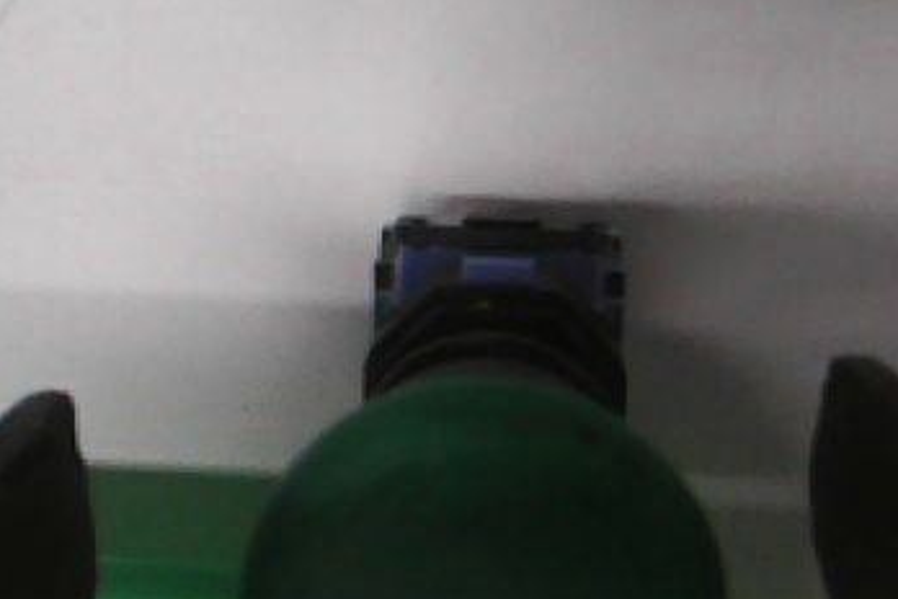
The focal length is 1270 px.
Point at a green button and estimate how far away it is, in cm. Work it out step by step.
Position in the image: (483, 574)
Edges: (246, 577), (721, 577)
Size in pixels = 721 − 246 = 475 px
Physical size ≈ 3.7 cm
Depth = focal length × physical size ÷ size in pixels = 1270 × 3.7 ÷ 475 = 9.9 cm
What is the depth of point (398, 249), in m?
0.159
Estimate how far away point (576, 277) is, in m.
0.151
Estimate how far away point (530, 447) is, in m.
0.098
